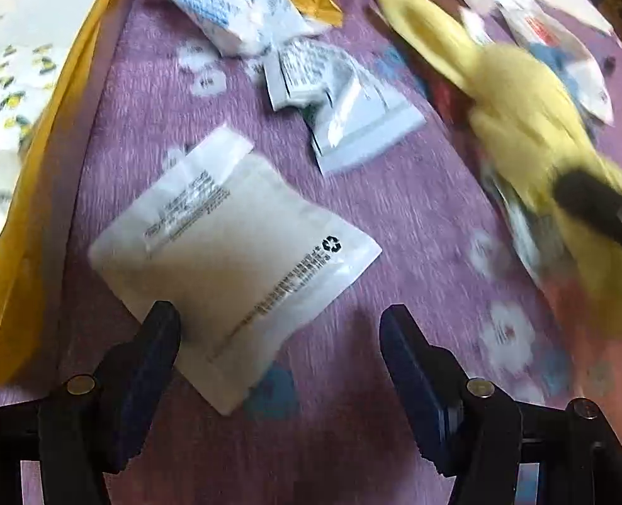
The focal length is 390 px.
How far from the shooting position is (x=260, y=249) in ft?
0.459

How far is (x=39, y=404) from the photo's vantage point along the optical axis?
6.4 centimetres

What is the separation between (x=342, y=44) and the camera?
0.619ft

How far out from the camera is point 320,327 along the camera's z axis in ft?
0.436

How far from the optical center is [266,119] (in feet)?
0.537

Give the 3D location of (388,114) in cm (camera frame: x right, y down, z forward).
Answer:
(3.5, -5.9, 16.0)

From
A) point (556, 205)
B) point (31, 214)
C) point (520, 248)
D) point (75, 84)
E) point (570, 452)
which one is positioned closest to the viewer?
point (570, 452)

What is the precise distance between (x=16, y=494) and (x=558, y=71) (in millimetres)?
301

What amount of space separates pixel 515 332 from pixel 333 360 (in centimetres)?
7.9

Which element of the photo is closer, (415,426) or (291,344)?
(415,426)

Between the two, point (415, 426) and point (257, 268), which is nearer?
point (415, 426)

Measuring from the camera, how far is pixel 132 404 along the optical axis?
0.074 m

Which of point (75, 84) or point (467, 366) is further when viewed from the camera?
point (467, 366)

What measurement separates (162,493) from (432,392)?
87 millimetres

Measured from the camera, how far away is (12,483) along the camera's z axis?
0.174 feet

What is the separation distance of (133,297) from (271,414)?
60 mm

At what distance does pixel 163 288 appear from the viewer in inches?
4.94

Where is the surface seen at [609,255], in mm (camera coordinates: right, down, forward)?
(120, 4, 122)

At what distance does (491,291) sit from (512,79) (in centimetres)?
9.0

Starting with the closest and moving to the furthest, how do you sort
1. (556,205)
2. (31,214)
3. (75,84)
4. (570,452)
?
(570,452) → (31,214) → (75,84) → (556,205)

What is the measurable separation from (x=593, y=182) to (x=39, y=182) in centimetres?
18.4

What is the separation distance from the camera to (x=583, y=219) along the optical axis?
0.125 metres

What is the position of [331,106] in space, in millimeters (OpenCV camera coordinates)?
(9, -60, 152)
